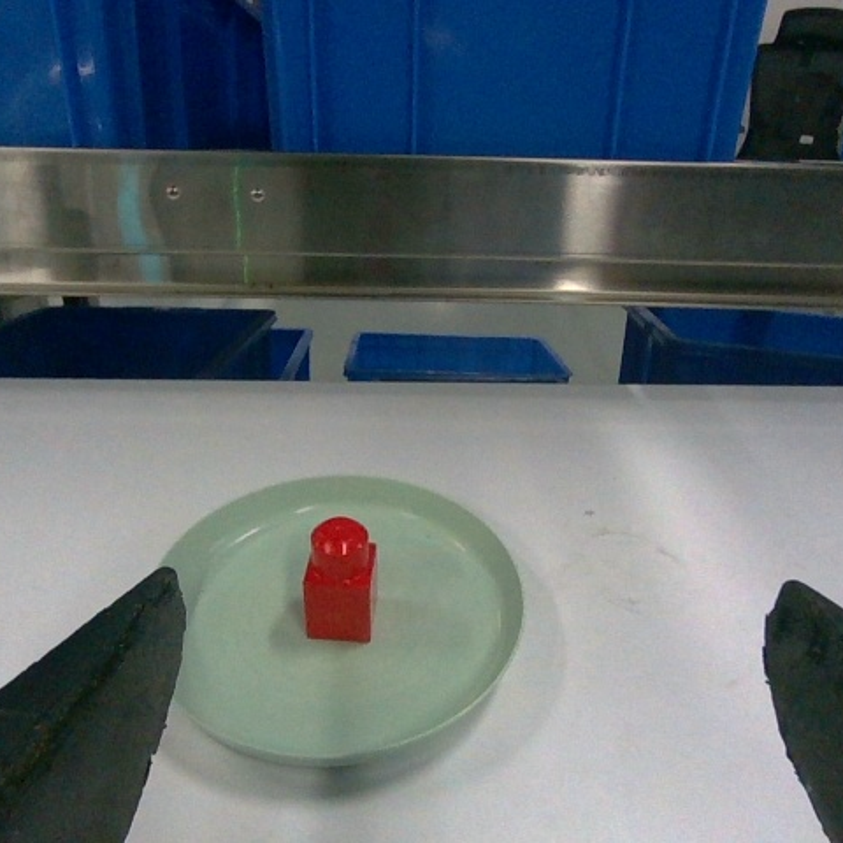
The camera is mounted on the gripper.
If the red block at (338, 583) were slid right in the camera's view with the gripper held still, would the two get closer?
=> yes
If the image were rotated by four quarter turns, would the green plate at (290, 698) sit on the left or right?
=> left
If this image were displayed normally, would the green plate at (290, 698) show up on the right or left half?
=> left
To nudge the red block at (338, 583) with the gripper, which way should the gripper head, right or left, from the camera's view?
=> left
